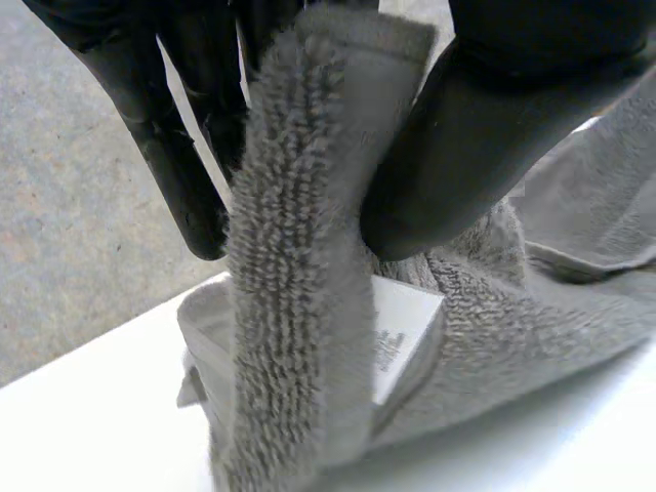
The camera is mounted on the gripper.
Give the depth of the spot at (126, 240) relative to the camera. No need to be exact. 567 millimetres.
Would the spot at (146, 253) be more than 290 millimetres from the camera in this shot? Yes.
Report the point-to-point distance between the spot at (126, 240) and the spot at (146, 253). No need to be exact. 32 millimetres.
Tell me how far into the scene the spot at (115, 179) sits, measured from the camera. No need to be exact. 553 millimetres.
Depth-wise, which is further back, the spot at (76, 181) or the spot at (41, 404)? The spot at (76, 181).
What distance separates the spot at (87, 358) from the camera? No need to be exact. 507 millimetres.
